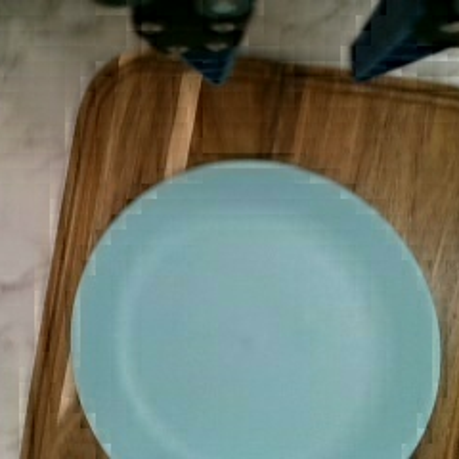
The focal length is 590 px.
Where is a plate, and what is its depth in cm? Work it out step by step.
Pixel: (255, 335)
Endpoints: (75, 309), (433, 309)
Size in pixels = 433 - 75 = 358 px
True size ≈ 24.5 cm
Distance from the camera = focal length · true size / size in pixels = 590 · 24.5 / 358 = 40.4 cm
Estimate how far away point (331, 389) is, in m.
0.41
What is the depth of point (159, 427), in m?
0.43
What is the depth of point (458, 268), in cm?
40.3
